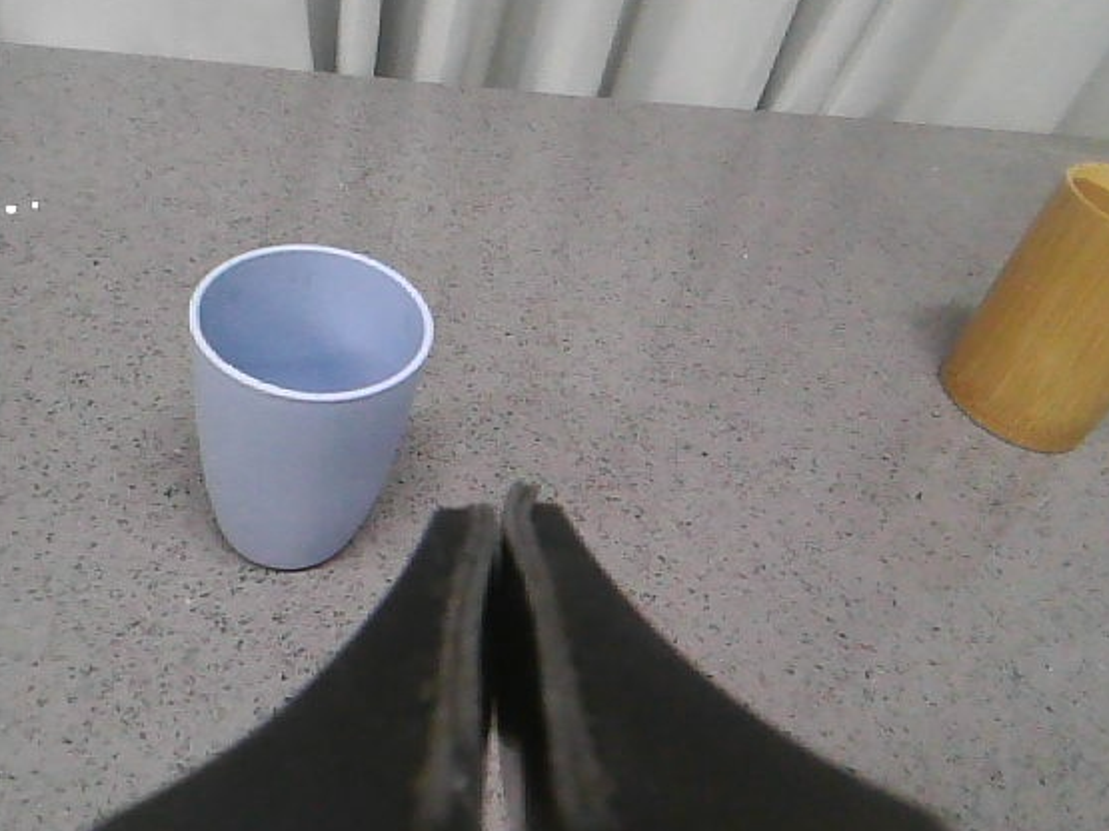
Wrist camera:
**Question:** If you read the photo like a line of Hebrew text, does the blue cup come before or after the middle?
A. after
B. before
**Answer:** A

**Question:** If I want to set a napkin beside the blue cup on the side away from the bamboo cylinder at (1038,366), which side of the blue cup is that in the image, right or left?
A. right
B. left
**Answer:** B

